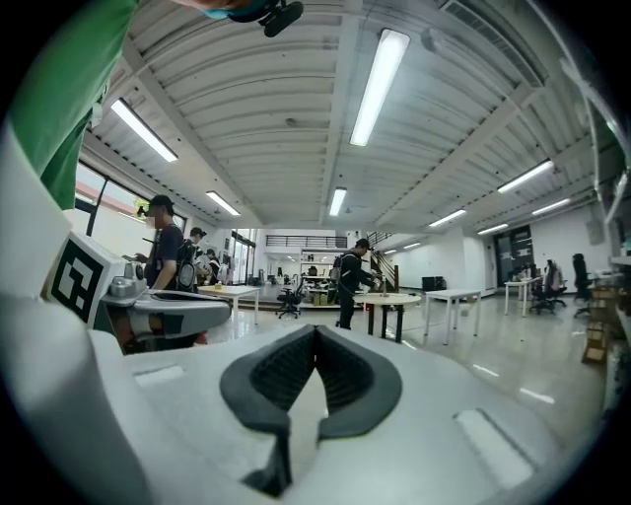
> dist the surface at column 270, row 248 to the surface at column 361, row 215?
about 326cm
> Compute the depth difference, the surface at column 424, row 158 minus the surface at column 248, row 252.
about -308cm
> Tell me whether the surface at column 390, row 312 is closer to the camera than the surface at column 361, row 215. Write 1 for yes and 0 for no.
1
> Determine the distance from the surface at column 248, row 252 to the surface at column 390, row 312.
about 494cm
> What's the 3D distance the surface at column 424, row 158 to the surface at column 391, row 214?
about 205cm
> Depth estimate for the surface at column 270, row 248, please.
about 514cm
